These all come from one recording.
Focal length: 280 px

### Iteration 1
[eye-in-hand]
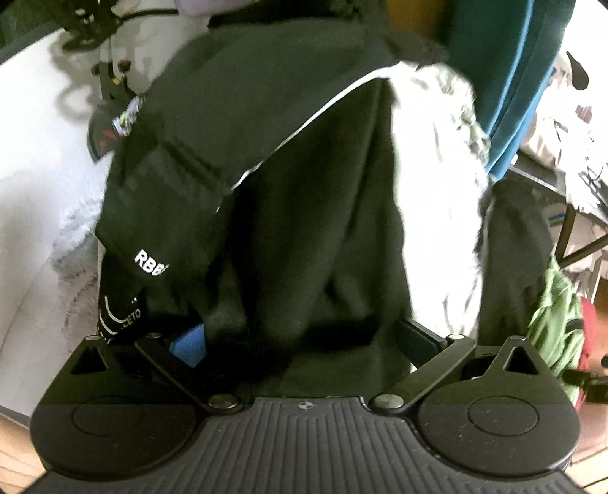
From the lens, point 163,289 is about 13 centimetres away.

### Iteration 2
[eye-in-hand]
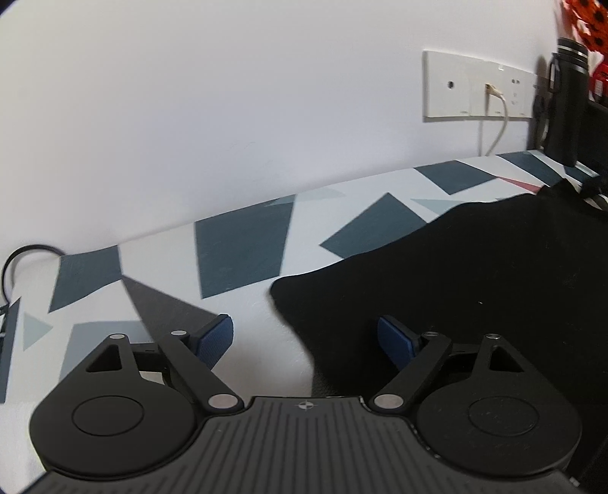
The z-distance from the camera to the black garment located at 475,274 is 16 centimetres.
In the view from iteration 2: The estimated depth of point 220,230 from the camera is 24 centimetres.
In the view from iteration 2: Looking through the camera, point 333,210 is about 24 centimetres away.
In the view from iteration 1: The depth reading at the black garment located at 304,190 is 13 centimetres.
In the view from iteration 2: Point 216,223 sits 25 centimetres from the camera.
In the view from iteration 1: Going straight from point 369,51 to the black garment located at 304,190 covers 12 centimetres.
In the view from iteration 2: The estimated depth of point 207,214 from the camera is 26 centimetres.
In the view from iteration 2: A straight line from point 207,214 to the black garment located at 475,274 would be 24 centimetres long.
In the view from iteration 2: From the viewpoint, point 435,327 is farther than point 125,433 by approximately 10 centimetres.
